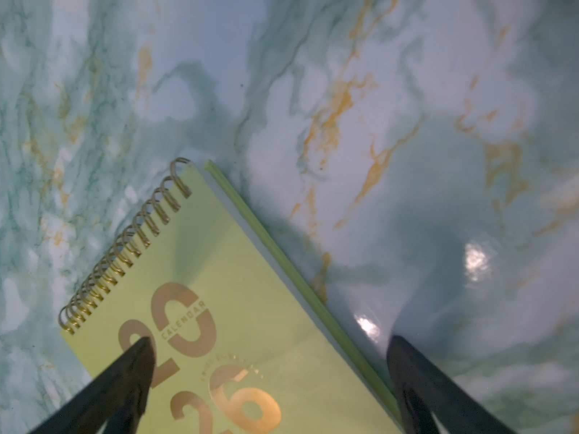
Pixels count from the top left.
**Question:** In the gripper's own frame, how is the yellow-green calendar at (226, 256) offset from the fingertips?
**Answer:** 0.015 m to the left / 0.032 m up / 0.014 m forward.

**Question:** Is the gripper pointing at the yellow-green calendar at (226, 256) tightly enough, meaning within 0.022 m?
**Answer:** No.

